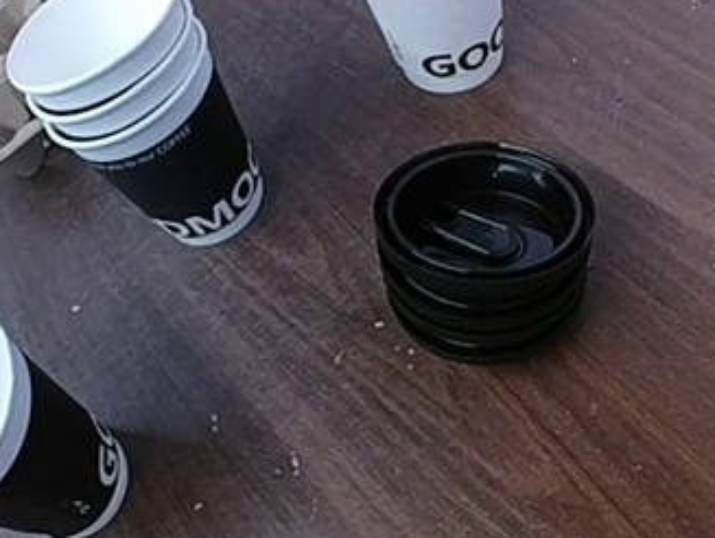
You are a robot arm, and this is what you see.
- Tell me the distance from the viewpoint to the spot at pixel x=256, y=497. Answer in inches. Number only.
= 12.6
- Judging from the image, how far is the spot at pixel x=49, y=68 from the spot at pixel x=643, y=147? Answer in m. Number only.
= 0.289
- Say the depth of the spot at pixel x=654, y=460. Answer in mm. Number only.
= 283
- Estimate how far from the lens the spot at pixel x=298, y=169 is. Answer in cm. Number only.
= 41.5
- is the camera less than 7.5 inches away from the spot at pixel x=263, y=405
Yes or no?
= no
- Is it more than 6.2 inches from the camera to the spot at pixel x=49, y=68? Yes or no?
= yes
